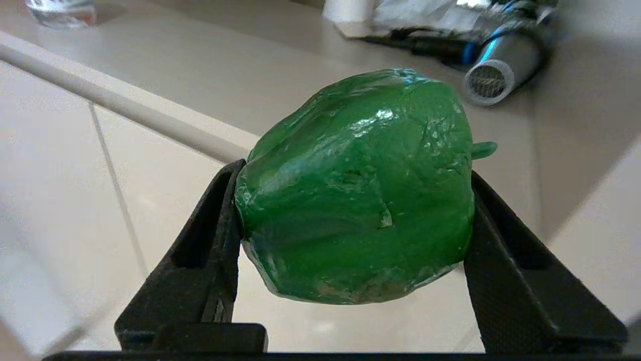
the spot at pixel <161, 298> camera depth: 0.067 metres
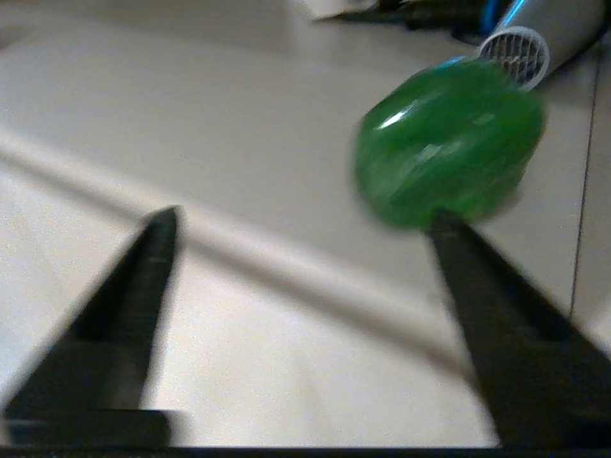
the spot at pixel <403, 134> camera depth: 0.196 metres
